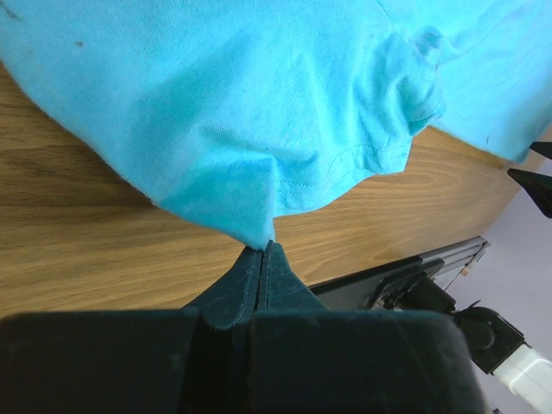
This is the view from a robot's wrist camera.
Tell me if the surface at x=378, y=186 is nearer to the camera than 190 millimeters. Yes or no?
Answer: no
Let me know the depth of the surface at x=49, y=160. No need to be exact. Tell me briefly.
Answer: The surface at x=49, y=160 is at a depth of 108 millimeters.
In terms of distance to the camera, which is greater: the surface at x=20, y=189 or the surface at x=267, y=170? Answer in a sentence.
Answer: Comparing how far the surface at x=20, y=189 and the surface at x=267, y=170 are from the camera, the farther is the surface at x=267, y=170.
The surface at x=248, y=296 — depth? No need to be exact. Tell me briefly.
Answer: The camera depth at the surface at x=248, y=296 is 86 millimeters.
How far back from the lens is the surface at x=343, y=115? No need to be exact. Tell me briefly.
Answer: The surface at x=343, y=115 is at a depth of 173 millimeters.
